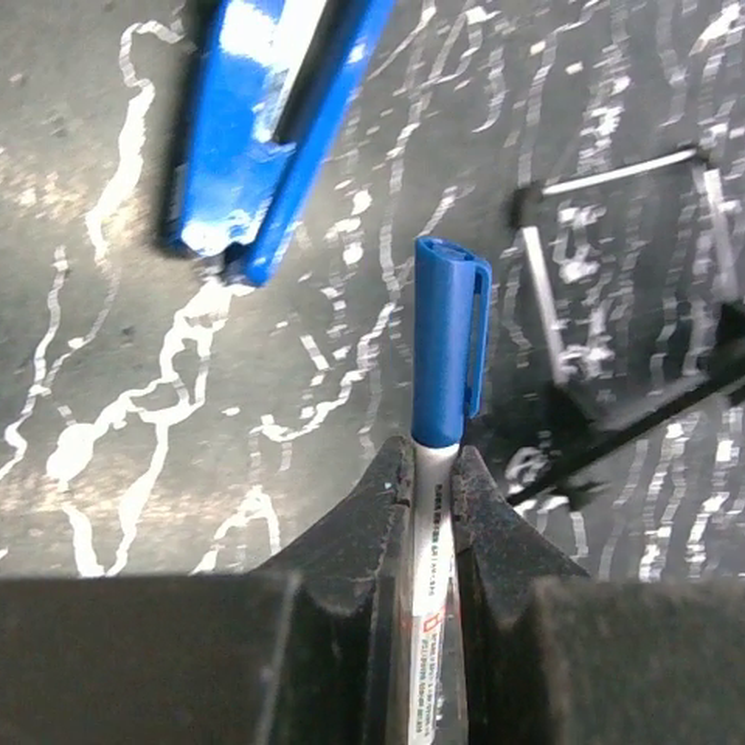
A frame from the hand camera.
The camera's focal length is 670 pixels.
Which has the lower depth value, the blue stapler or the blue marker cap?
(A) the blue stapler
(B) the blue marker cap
B
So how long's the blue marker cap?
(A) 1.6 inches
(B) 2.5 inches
A
